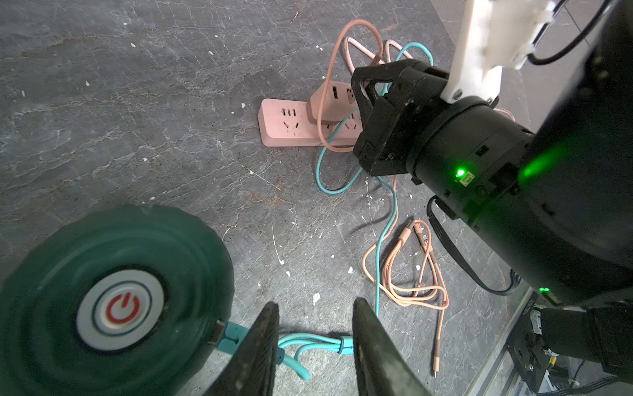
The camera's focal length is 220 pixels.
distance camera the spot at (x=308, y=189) It's about 10.4 inches away.
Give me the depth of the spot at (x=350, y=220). Roughly 11.0 inches.
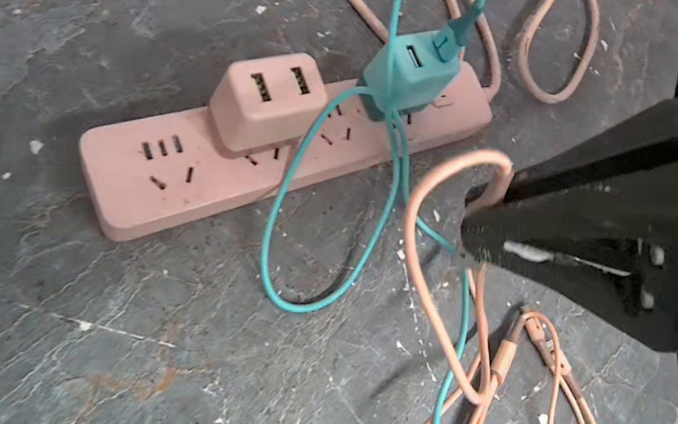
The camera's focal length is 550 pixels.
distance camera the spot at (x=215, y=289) It's about 11.1 inches away.
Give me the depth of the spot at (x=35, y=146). Roughly 10.8 inches.
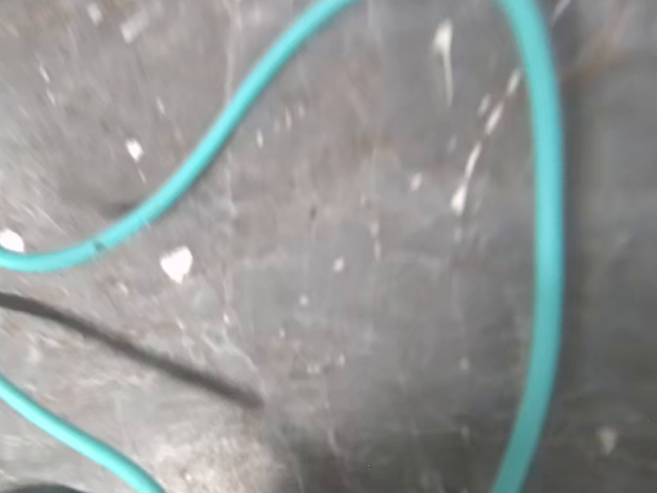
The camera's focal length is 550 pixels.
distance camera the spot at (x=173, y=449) It's about 4.7 inches away.
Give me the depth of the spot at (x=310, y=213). Roughly 4.5 inches.
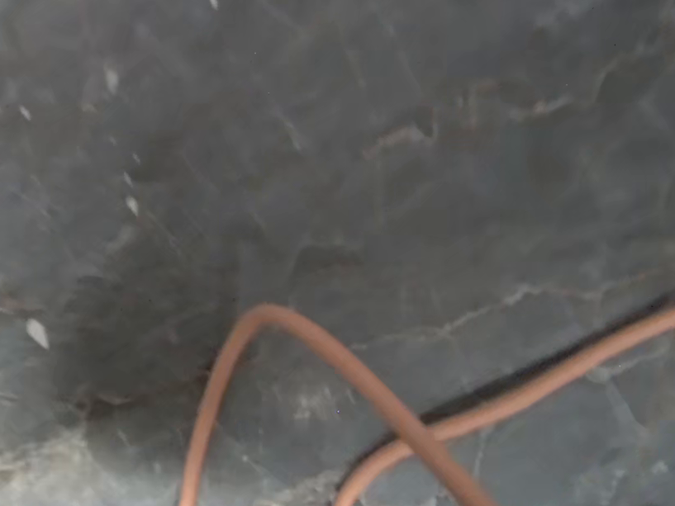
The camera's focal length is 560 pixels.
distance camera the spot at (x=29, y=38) It's about 3.8 inches away.
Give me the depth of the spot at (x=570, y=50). Roughly 5.5 inches.
